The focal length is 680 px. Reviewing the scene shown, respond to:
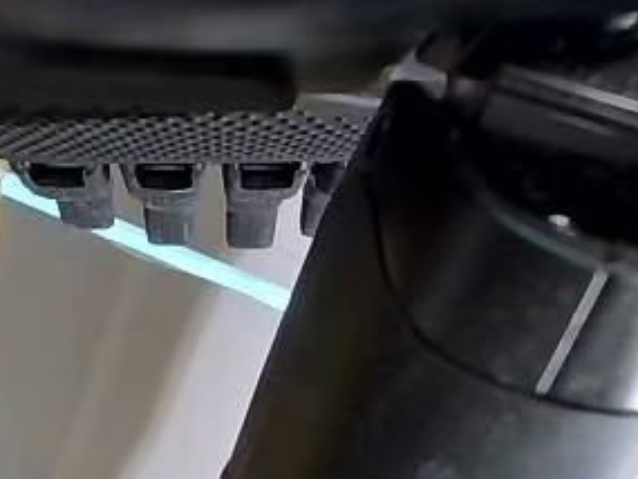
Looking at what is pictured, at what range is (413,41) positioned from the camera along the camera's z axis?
0.061 meters

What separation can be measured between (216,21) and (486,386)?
0.039 metres

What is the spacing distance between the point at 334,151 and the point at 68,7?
0.043 metres

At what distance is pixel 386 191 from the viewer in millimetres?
64

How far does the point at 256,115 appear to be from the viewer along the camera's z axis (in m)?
0.079

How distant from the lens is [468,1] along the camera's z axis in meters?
0.057

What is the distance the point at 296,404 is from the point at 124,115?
0.130 ft

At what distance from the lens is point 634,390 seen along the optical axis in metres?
0.061

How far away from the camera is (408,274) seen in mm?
62

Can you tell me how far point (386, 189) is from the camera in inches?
2.51

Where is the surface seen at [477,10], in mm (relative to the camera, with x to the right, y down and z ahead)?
(12, -18, 58)

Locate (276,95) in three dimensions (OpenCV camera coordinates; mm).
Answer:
(-4, -14, 66)

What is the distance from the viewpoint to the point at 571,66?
0.060 meters

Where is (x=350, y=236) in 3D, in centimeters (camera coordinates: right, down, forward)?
(0.3, 0.0, 6.7)

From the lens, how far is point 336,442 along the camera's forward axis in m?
0.068
